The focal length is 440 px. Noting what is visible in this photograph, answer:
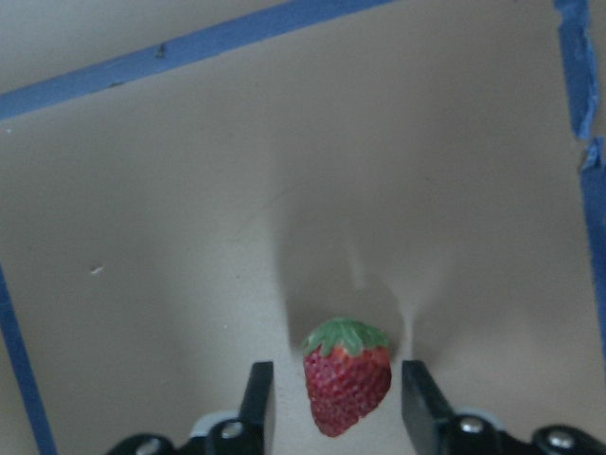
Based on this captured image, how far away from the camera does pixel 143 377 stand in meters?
0.185

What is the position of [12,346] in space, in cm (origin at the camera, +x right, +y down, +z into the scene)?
(-12.9, 5.2, 19.4)

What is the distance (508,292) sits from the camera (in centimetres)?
15.5

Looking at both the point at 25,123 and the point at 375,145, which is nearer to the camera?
the point at 375,145

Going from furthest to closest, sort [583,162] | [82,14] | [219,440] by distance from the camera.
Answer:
1. [82,14]
2. [583,162]
3. [219,440]

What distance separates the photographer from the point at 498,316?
15.7 cm

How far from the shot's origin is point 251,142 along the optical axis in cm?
16.3

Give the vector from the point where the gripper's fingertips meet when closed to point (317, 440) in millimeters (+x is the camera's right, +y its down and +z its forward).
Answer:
(-7, 27, 15)

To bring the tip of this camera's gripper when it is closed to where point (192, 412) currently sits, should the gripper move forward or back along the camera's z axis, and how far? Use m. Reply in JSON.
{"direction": "forward", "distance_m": 0.023}

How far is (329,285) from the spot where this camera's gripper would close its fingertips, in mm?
37

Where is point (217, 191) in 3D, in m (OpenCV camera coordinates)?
(-0.033, -0.014, 0.168)

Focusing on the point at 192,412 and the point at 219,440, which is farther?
the point at 192,412

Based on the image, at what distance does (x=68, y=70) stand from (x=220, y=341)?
12.2 centimetres

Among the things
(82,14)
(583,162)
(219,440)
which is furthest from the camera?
(82,14)

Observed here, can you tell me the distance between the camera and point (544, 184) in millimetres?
148

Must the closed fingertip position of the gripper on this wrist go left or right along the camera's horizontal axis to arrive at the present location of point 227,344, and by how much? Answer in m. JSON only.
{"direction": "left", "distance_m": 0.043}

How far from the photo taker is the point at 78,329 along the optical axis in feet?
0.613

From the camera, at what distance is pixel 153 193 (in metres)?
0.172

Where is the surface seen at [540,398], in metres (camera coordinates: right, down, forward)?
(0.085, 0.061, 0.158)

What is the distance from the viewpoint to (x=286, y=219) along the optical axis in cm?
16.5

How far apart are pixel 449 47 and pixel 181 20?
0.096m

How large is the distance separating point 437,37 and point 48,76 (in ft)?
0.487

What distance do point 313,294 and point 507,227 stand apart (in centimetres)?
7.3

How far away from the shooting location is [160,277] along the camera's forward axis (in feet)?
0.580

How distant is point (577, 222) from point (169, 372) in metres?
0.164

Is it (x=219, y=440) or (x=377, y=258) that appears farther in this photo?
(x=377, y=258)

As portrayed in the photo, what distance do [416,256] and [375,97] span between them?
0.058 metres
